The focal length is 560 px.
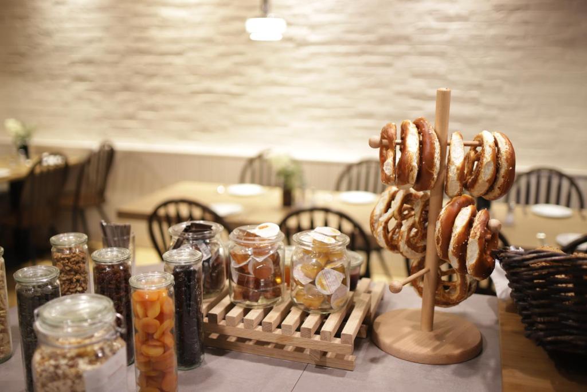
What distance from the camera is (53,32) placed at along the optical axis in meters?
4.96

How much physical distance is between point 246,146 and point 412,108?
4.57ft

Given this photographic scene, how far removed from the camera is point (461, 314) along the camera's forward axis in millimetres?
1501

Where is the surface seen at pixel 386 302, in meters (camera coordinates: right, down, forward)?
(0.26, 0.30, 1.57)

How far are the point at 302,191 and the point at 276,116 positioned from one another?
1.35m

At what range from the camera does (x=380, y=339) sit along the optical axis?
1.30 metres

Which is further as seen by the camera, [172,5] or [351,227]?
[172,5]

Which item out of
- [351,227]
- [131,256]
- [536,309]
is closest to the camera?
[536,309]

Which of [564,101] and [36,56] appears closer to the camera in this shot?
[564,101]

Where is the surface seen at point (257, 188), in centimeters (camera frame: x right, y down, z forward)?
(-24, -5, 365)

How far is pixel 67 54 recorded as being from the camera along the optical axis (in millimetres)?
4965

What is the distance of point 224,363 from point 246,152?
346 centimetres

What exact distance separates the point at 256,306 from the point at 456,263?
47cm

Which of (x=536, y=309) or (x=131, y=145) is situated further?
(x=131, y=145)

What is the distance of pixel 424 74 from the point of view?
411cm

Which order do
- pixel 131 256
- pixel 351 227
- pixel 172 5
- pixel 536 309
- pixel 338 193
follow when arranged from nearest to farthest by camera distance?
pixel 536 309
pixel 131 256
pixel 351 227
pixel 338 193
pixel 172 5

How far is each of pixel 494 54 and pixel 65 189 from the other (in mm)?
3829

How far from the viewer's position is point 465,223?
116cm

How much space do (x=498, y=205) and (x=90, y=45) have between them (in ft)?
12.0

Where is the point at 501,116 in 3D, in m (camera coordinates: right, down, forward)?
(1.51, -0.58, 4.04)

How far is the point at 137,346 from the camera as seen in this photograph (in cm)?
101

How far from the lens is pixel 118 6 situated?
4.70m

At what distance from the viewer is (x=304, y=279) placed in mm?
1278
